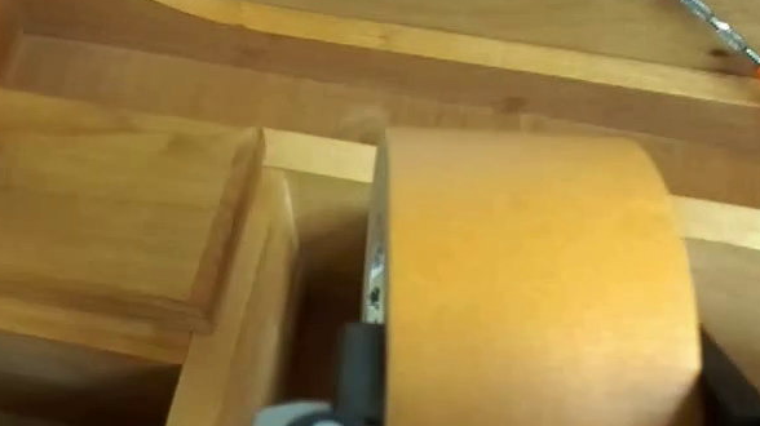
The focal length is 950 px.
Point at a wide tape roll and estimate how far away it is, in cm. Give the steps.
Position in the image: (531, 294)
Endpoints: (387, 357), (700, 361)
Span in pixels = √((700 − 387)² + (361 − 357)²) = 313 px
Real span ≈ 4.8 cm
Depth = focal length × real span / span in pixels = 950 × 4.8 / 313 = 14.6 cm
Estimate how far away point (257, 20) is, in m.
0.53
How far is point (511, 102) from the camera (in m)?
0.54
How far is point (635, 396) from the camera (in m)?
0.14
